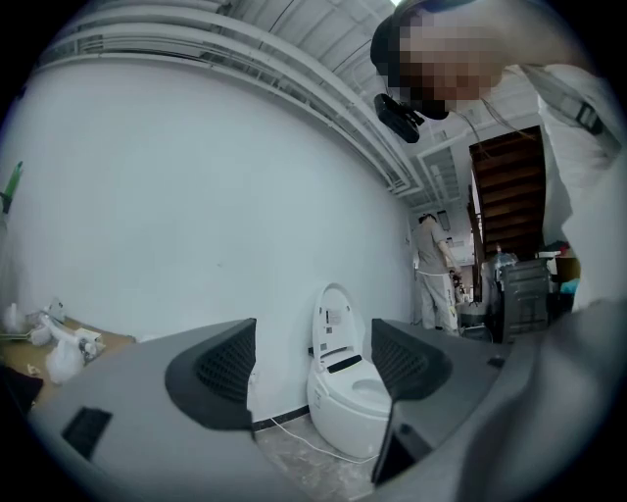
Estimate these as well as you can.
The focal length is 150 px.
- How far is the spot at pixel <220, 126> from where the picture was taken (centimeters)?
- Approx. 70.3 cm
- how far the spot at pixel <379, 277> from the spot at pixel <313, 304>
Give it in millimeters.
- Approx. 910 mm
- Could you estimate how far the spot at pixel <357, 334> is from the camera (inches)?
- Approx. 37.6 in
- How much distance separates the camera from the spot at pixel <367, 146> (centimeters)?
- Approx. 154.8 cm
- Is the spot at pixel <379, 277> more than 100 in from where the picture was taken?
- Nope
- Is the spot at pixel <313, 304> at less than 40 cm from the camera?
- Nope
